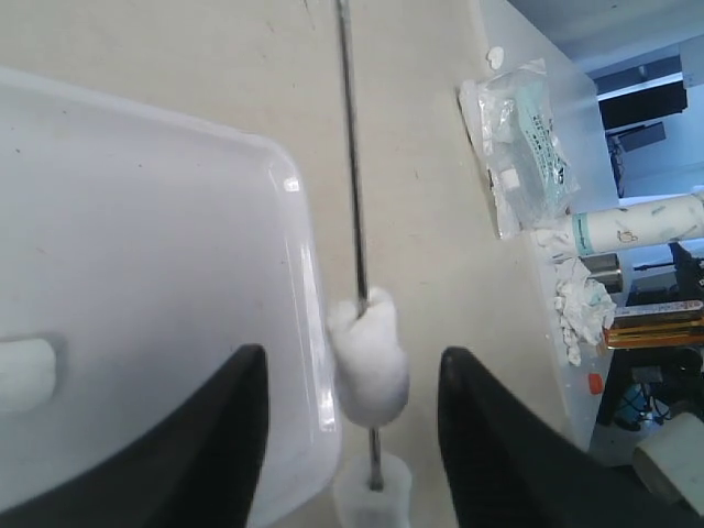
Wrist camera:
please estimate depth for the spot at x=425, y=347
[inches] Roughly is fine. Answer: About 18 inches.
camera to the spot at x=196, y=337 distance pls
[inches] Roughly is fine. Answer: About 10 inches.
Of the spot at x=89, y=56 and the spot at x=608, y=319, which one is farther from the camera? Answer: The spot at x=608, y=319.
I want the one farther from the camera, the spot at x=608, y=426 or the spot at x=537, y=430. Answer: The spot at x=608, y=426.
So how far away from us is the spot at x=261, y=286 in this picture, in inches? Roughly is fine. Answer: About 11 inches.
